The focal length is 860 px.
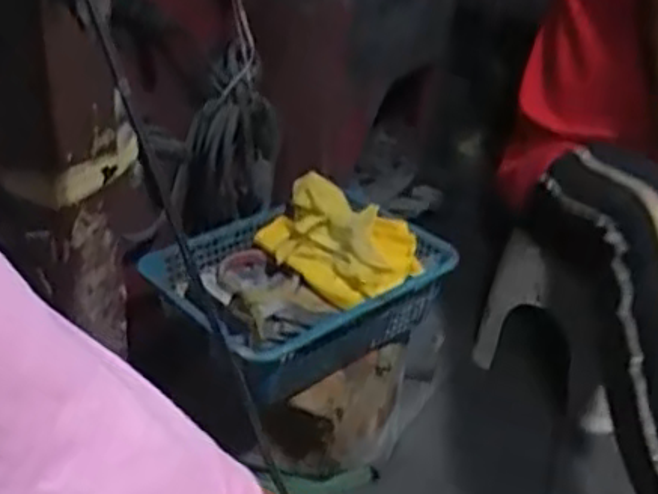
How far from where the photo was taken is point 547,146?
1.062 m

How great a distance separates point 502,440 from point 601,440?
16.5cm

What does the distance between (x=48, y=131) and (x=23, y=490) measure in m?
0.313

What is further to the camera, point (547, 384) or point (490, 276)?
point (490, 276)

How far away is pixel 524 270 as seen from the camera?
1.163 m

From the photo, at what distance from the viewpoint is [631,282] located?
27.96 inches

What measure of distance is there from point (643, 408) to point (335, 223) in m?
0.422

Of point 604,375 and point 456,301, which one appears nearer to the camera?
point 604,375

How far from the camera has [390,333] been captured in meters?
0.984

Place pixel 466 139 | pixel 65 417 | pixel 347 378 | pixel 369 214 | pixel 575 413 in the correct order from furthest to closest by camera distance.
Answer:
pixel 466 139 > pixel 575 413 > pixel 369 214 > pixel 347 378 > pixel 65 417

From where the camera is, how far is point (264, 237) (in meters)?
1.047

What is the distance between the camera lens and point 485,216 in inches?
52.37

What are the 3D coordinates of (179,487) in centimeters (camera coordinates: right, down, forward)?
(-4.5, 7.3, 26.1)

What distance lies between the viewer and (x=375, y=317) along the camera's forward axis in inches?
36.48

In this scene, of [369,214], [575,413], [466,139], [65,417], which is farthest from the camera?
[466,139]

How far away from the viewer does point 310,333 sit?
0.896 meters

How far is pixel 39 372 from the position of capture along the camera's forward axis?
22.4 centimetres

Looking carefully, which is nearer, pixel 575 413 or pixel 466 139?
pixel 575 413

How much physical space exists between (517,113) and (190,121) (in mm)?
434

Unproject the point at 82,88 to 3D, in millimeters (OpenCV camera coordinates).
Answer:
(-142, -92, 498)

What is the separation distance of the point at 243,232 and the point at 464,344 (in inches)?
18.25

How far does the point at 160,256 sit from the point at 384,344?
27.3cm

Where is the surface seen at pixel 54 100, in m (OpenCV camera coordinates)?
(-0.155, -0.083, 0.487)
